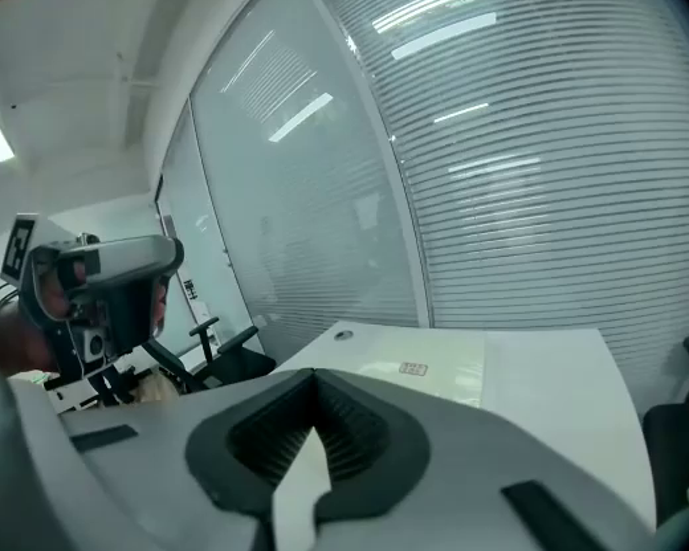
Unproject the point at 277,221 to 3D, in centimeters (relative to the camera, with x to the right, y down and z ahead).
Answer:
(-27.1, -21.9, 76.6)

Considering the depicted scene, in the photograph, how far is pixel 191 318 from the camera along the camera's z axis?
7.456ft

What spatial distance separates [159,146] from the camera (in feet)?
4.16

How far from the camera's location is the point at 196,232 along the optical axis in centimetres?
125.6

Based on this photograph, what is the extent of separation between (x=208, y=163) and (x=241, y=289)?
31.12 inches

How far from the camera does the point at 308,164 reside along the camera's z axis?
60.5cm

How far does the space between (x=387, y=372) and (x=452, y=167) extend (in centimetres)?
49.4

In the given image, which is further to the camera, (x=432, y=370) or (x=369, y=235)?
(x=369, y=235)

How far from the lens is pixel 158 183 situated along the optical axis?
1.61 meters

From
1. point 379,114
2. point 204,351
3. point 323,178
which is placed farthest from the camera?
point 204,351

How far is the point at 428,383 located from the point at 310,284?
0.55 meters

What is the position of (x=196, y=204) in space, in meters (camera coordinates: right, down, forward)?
(-1.033, -0.495, 1.131)

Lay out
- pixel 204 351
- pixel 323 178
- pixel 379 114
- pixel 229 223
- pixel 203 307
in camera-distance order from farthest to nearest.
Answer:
pixel 203 307 > pixel 204 351 > pixel 229 223 > pixel 323 178 > pixel 379 114

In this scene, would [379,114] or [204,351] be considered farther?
[204,351]

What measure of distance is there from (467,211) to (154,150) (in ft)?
9.31

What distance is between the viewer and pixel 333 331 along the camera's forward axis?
66.7 cm

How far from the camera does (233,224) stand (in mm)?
942

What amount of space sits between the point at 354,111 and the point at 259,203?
1.769 feet

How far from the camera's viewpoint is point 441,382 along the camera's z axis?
1.145 ft

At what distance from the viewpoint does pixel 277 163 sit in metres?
0.66

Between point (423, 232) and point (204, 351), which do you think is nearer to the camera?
point (423, 232)

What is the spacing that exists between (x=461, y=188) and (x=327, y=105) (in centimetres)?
45.8

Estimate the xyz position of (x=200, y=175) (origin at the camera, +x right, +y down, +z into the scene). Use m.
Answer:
(-0.904, -0.635, 0.988)
